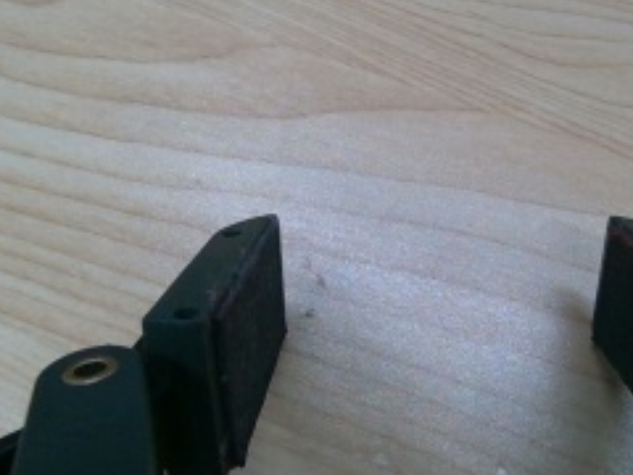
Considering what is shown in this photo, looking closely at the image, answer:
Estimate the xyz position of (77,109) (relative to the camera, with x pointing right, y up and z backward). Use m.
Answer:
(-0.055, 0.030, -0.140)

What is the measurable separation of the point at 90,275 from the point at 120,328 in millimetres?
14

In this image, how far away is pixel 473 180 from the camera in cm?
11.9

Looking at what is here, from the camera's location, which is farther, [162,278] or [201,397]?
[162,278]

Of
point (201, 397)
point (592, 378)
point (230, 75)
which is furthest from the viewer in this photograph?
point (230, 75)

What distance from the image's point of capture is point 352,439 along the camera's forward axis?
9.6 cm

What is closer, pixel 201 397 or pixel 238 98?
pixel 201 397

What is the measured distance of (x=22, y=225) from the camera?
4.93 inches

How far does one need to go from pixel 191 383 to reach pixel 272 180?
0.210ft

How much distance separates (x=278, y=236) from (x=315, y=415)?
0.032 meters

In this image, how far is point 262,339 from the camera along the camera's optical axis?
0.268ft

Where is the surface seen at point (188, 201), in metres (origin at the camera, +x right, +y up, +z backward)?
(-0.026, 0.007, -0.124)

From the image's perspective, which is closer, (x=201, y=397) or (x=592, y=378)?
(x=201, y=397)

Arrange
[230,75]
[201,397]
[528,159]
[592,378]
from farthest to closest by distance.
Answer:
[230,75], [528,159], [592,378], [201,397]

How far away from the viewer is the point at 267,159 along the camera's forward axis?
0.417ft

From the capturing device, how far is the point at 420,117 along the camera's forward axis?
12.9 centimetres

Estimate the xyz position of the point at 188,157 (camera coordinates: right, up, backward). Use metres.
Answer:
(-0.028, 0.018, -0.130)

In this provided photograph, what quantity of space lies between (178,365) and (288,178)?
6.4 centimetres

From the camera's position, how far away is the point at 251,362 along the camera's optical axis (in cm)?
7.7

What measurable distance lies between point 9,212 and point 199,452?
8.2cm

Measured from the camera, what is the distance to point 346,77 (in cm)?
13.7

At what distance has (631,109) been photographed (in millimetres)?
124

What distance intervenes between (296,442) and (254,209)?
4.8cm
